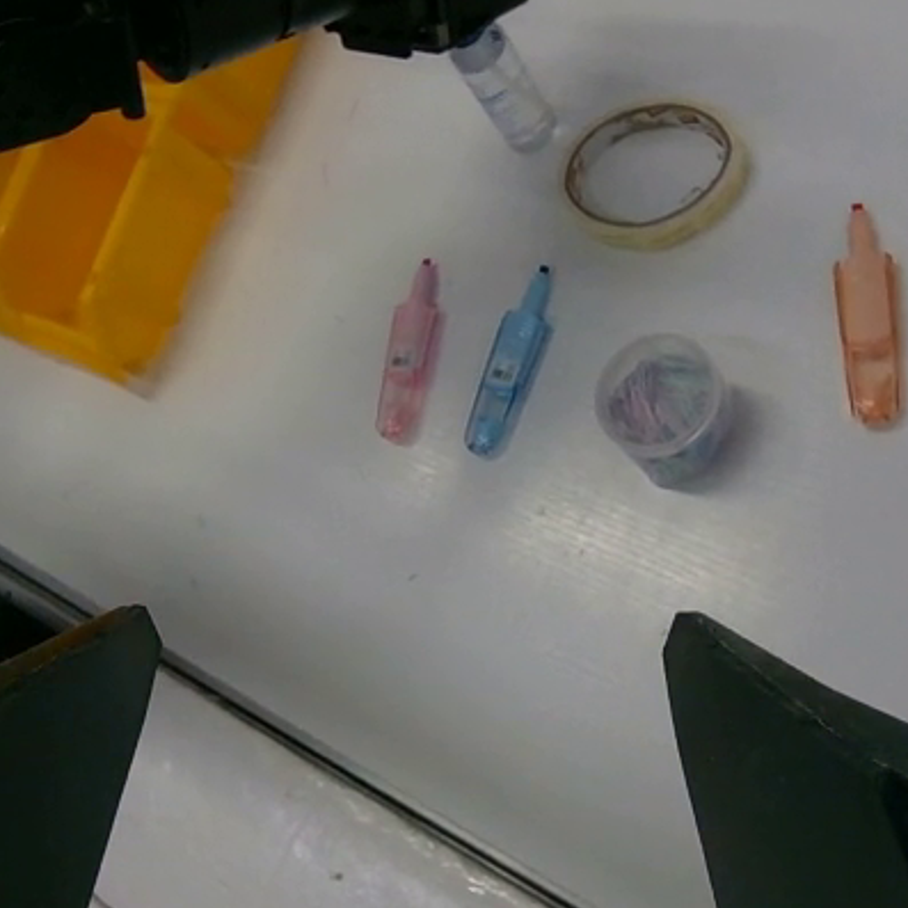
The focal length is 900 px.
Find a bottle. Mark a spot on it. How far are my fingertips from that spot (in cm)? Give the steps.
Where the fingertips would meet: pixel (405, 628), depth ≈ 14.9 cm
Bottle: pixel (506, 85), depth ≈ 49.4 cm
Forward = object depth - fingertip depth = 49.4 - 14.9 = 34.5 cm
Right of the fingertips ≈ 4.2 cm
Down from the fingertips ≈ -25.5 cm
Straight-line distance = √(forward² + right² + down²) = √(34.5² + 4.2² + (-25.5)²) = 43.1 cm
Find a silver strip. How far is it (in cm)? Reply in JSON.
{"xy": [442, 829], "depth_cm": 47.6}
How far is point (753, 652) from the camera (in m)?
0.12
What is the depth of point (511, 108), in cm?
51.2
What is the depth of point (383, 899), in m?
0.48
